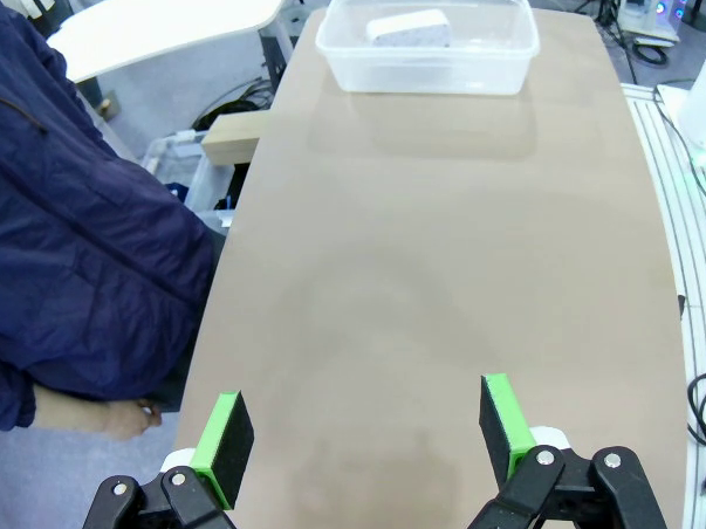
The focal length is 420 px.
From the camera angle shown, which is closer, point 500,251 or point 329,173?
point 500,251

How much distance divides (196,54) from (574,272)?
108.74 inches

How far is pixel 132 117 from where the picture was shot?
90.36 inches

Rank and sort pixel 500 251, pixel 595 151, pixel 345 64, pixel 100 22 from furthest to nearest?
pixel 100 22 > pixel 345 64 > pixel 595 151 > pixel 500 251

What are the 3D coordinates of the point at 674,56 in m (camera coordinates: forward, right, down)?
(1.776, 1.897, -1.252)

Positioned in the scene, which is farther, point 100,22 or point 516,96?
point 100,22

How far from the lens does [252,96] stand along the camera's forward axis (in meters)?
2.072

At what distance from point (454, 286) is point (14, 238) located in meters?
0.510

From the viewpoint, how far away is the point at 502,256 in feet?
1.596

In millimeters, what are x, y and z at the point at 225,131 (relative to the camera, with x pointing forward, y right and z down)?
(1651, -528, -551)

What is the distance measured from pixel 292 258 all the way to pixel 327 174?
0.441 ft

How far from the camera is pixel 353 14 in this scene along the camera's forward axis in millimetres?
672

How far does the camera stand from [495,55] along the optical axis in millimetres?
517

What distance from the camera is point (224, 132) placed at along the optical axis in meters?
1.647

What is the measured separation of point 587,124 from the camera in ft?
1.825

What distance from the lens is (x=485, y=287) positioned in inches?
18.66

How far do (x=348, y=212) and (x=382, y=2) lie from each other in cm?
41.6
